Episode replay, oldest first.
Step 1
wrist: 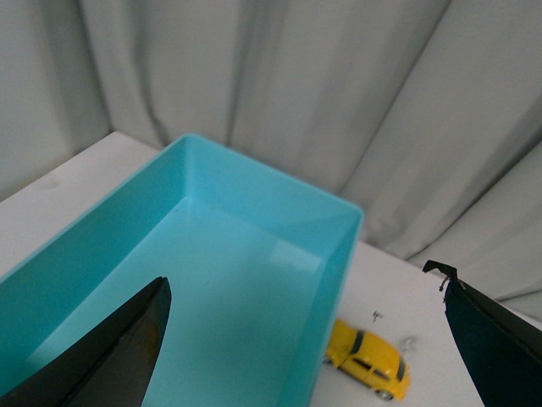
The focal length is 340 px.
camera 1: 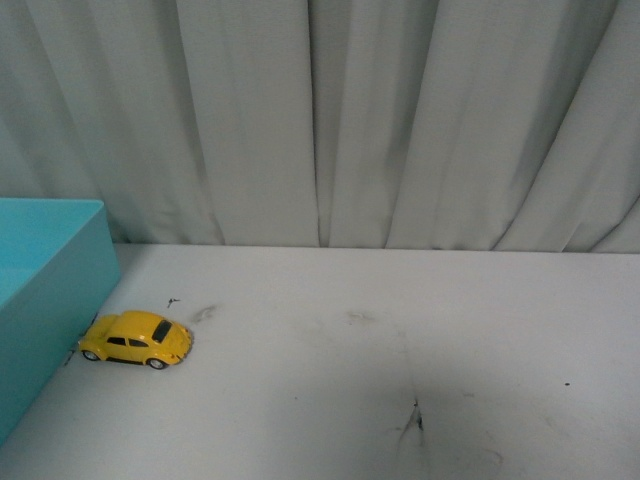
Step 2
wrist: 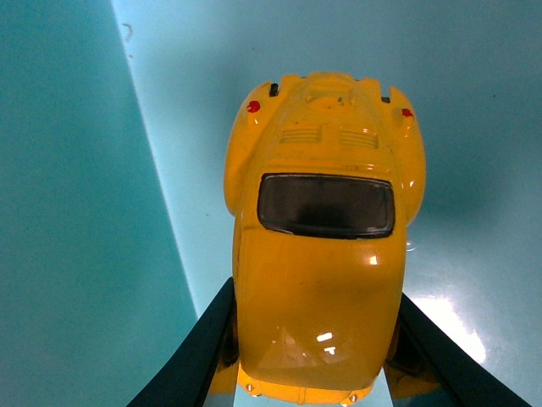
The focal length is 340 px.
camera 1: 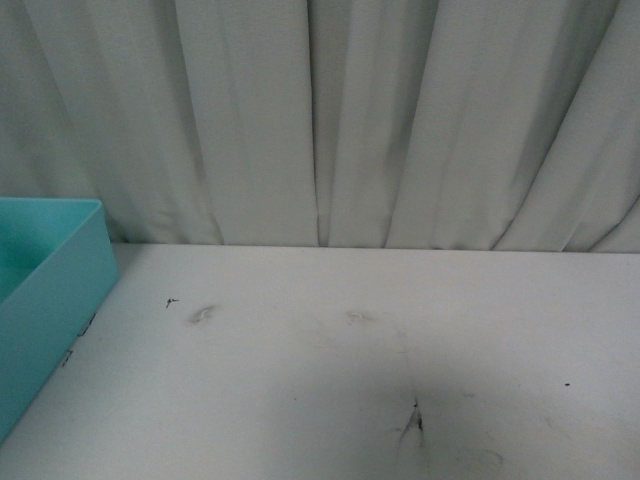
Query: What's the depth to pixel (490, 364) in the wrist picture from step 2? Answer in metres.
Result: Estimated at 0.132 m.
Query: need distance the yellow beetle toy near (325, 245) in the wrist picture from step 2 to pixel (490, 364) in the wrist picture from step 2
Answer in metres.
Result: I get 0.113 m.
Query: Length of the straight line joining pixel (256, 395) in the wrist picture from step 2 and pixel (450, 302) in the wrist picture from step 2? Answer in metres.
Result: approx 0.091 m
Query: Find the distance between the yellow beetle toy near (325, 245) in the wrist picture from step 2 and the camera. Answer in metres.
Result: It's roughly 0.067 m from the lens.
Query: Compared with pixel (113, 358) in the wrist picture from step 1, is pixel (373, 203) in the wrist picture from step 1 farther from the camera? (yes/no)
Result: Yes.
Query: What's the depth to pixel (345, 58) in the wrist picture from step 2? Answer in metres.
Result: Roughly 0.131 m from the viewpoint.
